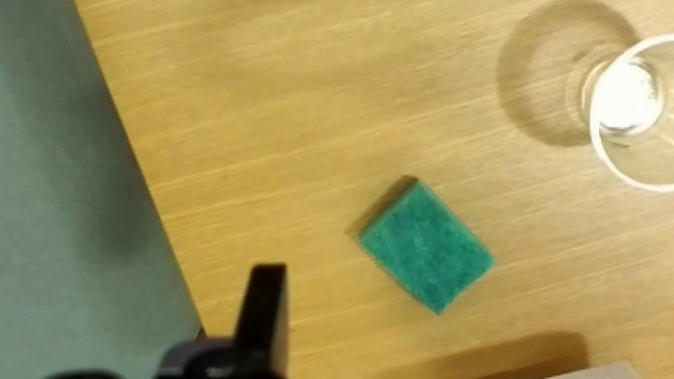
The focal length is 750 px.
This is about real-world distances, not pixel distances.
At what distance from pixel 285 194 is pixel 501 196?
15.7cm

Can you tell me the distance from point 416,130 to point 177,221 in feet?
0.59

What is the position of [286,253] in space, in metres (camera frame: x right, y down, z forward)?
(-0.037, 0.047, 0.549)

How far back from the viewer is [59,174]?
2.593ft

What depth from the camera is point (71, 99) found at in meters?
0.77

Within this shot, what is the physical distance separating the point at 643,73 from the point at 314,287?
0.28 metres

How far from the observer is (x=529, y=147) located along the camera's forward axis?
21.14 inches

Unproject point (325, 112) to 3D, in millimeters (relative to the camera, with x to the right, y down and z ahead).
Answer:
(-8, -53, 523)

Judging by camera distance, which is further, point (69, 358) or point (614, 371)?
point (69, 358)

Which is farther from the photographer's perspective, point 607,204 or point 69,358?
point 69,358

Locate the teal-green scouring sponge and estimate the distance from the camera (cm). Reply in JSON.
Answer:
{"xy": [426, 247], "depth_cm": 53.7}

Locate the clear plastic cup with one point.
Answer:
[665,118]

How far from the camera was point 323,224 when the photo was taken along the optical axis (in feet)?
1.79

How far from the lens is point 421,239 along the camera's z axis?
53.5cm

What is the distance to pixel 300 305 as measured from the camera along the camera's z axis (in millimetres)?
562

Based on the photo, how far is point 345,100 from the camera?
522mm

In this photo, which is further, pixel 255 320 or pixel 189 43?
pixel 189 43

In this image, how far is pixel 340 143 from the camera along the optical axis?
1.738 feet

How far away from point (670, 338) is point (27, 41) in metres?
0.65
